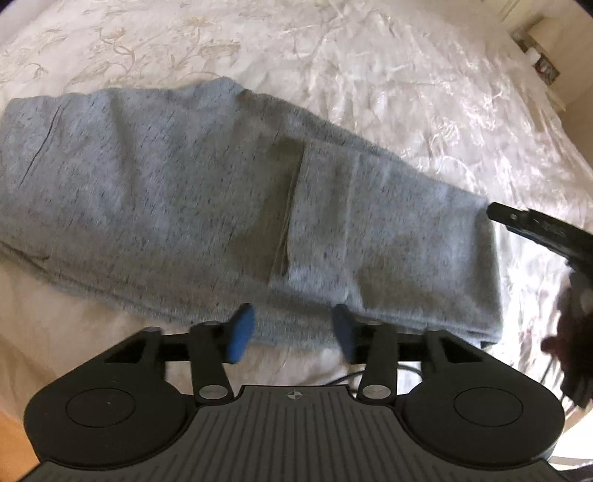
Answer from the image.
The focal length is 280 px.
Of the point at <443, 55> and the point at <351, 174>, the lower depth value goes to the point at <351, 174>.
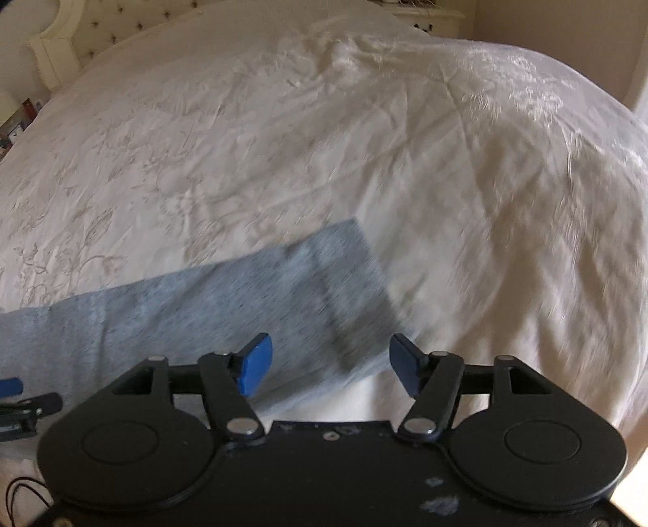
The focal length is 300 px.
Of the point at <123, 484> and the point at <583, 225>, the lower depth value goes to the point at <123, 484>.
